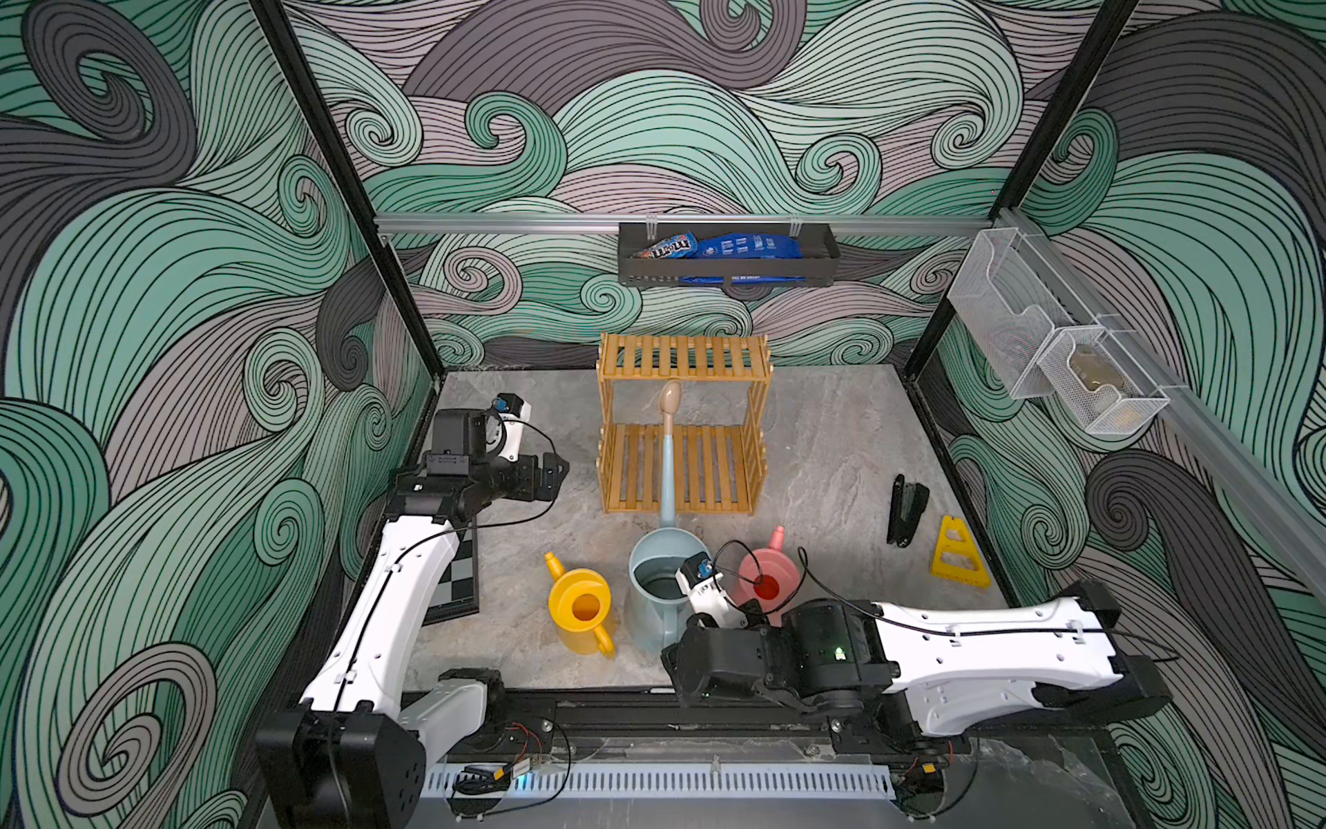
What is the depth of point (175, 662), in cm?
59.2
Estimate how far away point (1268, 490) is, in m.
0.534
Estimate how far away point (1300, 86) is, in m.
0.528
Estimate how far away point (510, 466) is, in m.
0.687
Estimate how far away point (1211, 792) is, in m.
0.610
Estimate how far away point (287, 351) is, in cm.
77.8
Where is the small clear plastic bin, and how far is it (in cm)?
(1105, 389), 65.0 cm
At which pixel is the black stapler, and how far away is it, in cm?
(909, 500), 97.6 cm
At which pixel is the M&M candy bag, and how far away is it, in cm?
(683, 246), 93.4 cm
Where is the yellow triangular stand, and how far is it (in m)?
(955, 556), 0.922 m
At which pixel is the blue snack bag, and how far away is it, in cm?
(725, 244), 94.1 cm
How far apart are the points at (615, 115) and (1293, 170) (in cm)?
84.0
